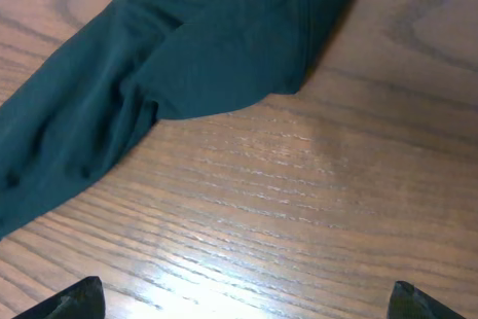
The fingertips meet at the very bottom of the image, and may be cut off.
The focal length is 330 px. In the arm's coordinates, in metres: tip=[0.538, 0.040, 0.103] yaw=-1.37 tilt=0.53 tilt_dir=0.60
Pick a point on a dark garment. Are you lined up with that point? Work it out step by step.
Dark garment: at (175, 60)
Going straight down, the gripper lands at: (287, 251)
Gap right in the picture ~ -0.069 m
Gap up in the picture ~ 0.120 m
Picture right, in the arm's axes = (cos(yaw), sin(yaw)) = (cos(-1.37), sin(-1.37)) = (0.199, -0.980)
Picture up, in the arm's axes = (-sin(yaw), cos(yaw)) = (0.980, 0.199)
Move = gap right * picture right + gap up * picture up = -0.069 * (0.199, -0.980) + 0.120 * (0.980, 0.199) = (0.104, 0.091) m
Goal = tip + move = (0.538, 0.040) + (0.104, 0.091) = (0.642, 0.131) m
Distance to move = sqrt(0.104**2 + 0.091**2) = 0.138 m
Lined up (within 0.02 m)? 0.138 >= 0.02, so no
